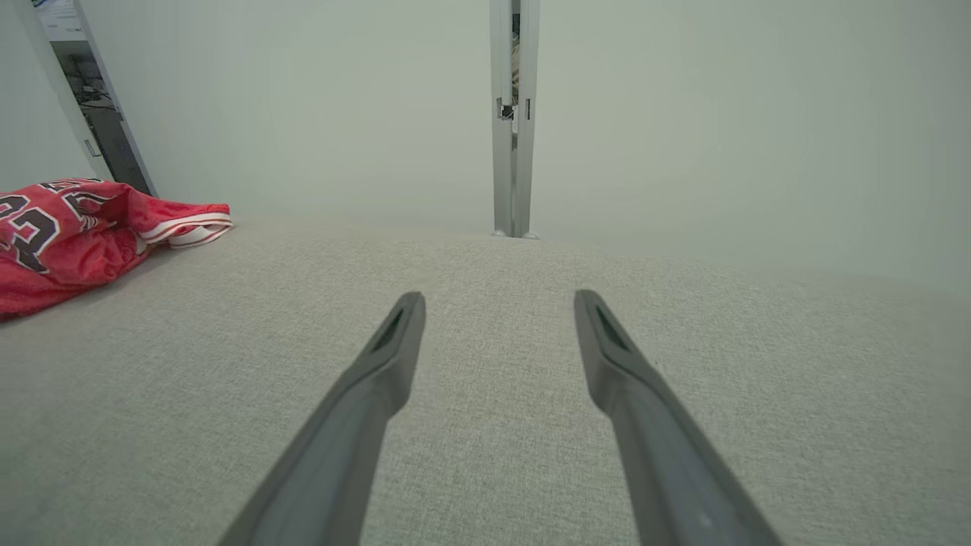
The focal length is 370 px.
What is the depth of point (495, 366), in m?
0.27
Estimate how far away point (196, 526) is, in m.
0.19
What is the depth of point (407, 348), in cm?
9.0
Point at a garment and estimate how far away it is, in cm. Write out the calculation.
Pixel: (82, 224)
Edges: (92, 179), (118, 277)
Apparent size = sqrt((118 - 92)**2 + (277 - 179)**2) = 101 px
Actual size ~ 10.4 cm
Depth = focal length * actual size / apparent size = 370 * 10.4 / 101 = 38.1 cm
